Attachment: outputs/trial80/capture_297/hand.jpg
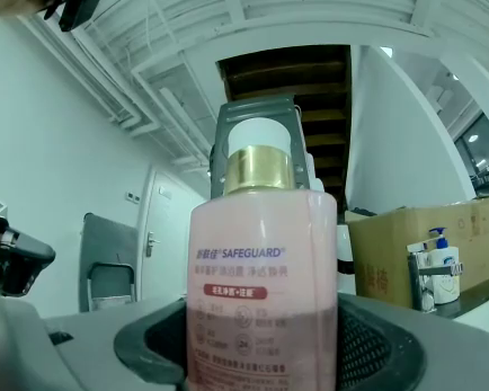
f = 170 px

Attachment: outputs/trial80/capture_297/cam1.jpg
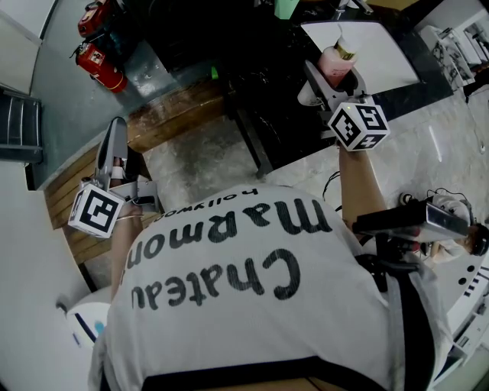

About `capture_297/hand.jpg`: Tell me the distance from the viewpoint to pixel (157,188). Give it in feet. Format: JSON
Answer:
{"value_ft": 7.9}
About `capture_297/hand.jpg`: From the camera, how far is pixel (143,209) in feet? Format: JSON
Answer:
{"value_ft": 6.9}
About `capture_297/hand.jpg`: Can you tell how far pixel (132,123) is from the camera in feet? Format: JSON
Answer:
{"value_ft": 5.9}
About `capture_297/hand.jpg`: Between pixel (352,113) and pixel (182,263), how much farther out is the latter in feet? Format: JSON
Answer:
{"value_ft": 3.8}
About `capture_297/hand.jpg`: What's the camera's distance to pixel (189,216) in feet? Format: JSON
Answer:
{"value_ft": 10.3}
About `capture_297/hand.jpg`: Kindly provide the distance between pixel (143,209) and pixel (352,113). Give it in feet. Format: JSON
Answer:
{"value_ft": 9.1}
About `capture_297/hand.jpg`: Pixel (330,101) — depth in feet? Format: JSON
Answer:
{"value_ft": 5.2}
